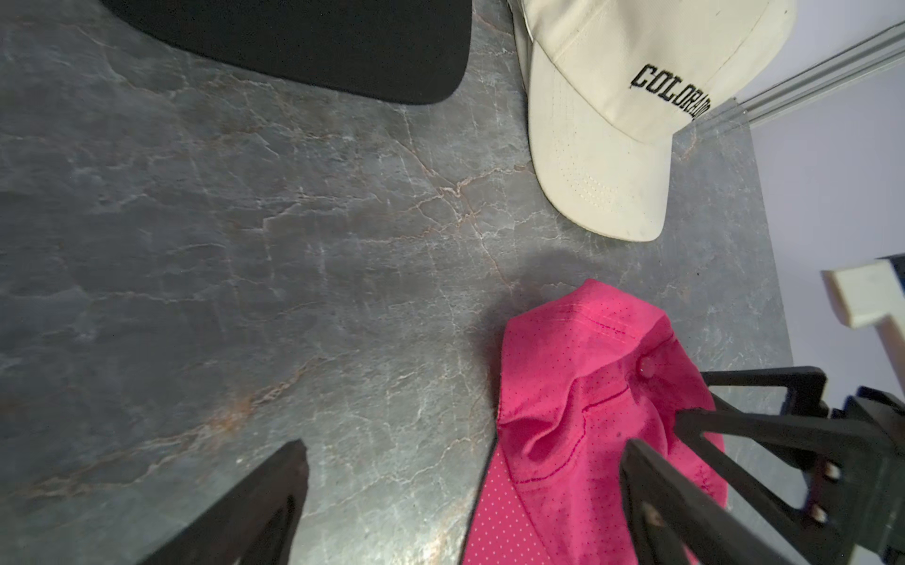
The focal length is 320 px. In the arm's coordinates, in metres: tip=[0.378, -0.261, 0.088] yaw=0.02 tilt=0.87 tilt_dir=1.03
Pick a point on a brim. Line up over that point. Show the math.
Brim: at (504, 542)
Going straight down, the gripper lands at: (379, 420)
Error right in the picture ≈ 0.074 m
Error up in the picture ≈ -0.064 m
Picture right, in the arm's axes = (cos(yaw), sin(yaw)) = (cos(0.02), sin(0.02)) = (1.000, 0.020)
Picture up, in the arm's axes = (-sin(yaw), cos(yaw)) = (-0.020, 1.000)
Move = error right × picture right + error up × picture up = 0.074 × (1.000, 0.020) + (-0.064) × (-0.020, 1.000) = (0.075, -0.063) m
Goal = tip + move = (0.378, -0.261) + (0.075, -0.063) = (0.453, -0.324) m
Distance to move = √(0.075² + (-0.063)²) = 0.098 m
Lined up before the move (within 0.02 m)? 0.098 ≥ 0.02, so no
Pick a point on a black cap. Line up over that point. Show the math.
Black cap: at (388, 50)
Going straight down, the gripper lands at: (379, 420)
Error right in the picture ≈ -0.016 m, ignoring height (the point only appears right of the landing spot because of the viewpoint)
Error up in the picture ≈ 0.164 m
Picture right, in the arm's axes = (cos(yaw), sin(yaw)) = (cos(0.02), sin(0.02)) = (1.000, 0.020)
Picture up, in the arm's axes = (-sin(yaw), cos(yaw)) = (-0.020, 1.000)
Move = error right × picture right + error up × picture up = -0.016 × (1.000, 0.020) + 0.164 × (-0.020, 1.000) = (-0.019, 0.164) m
Goal = tip + move = (0.378, -0.261) + (-0.019, 0.164) = (0.359, -0.097) m
Distance to move = √((-0.019)² + 0.164²) = 0.165 m
Lined up before the move (within 0.02 m)? 0.165 ≥ 0.02, so no
